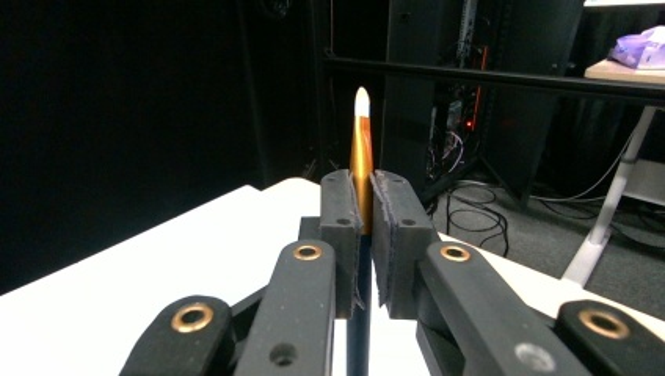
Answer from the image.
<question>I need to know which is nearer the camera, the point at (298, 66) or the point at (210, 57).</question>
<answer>The point at (210, 57), by the look of it.</answer>
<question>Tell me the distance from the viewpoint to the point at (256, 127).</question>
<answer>1.29 meters.</answer>
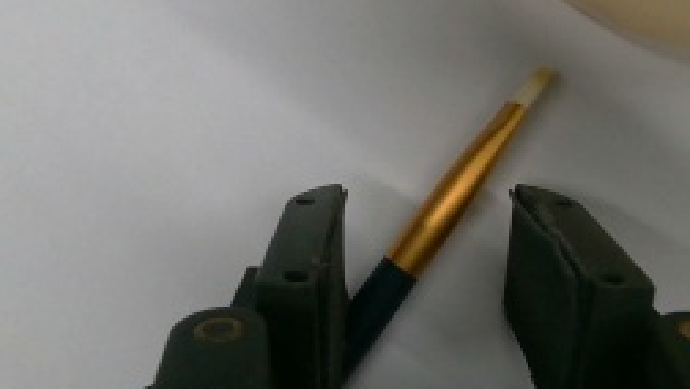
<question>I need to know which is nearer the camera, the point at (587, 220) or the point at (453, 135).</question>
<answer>The point at (587, 220), by the look of it.</answer>
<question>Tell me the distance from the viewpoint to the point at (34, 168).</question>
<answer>0.13 meters.</answer>
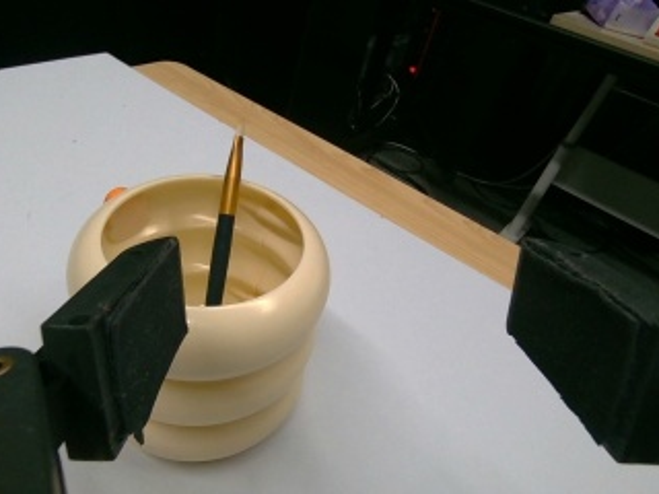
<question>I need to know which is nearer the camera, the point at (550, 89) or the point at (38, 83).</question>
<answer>The point at (38, 83), by the look of it.</answer>
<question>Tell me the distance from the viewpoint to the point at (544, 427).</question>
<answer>0.26 meters.</answer>
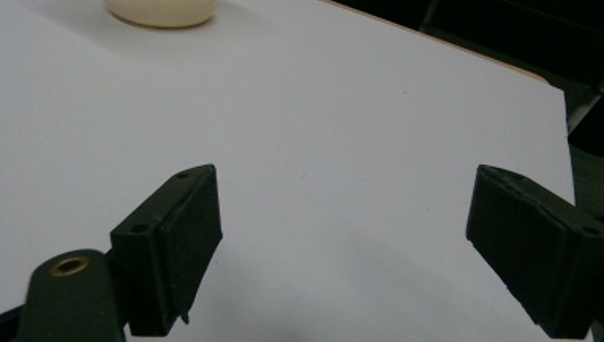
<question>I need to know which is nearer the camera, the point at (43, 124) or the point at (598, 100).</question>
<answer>The point at (43, 124), by the look of it.</answer>
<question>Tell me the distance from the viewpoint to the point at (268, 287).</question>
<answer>0.14 meters.</answer>
